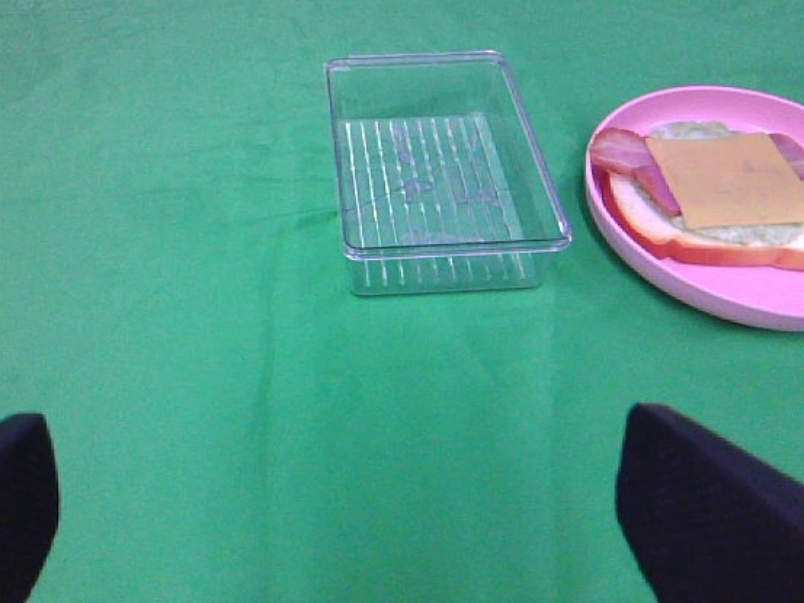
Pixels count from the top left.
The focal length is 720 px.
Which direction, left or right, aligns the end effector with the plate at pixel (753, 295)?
right
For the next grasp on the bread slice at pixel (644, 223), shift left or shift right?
right
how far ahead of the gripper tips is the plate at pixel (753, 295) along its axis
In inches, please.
11.9 inches
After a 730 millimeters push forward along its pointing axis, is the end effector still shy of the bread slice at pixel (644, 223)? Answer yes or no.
no
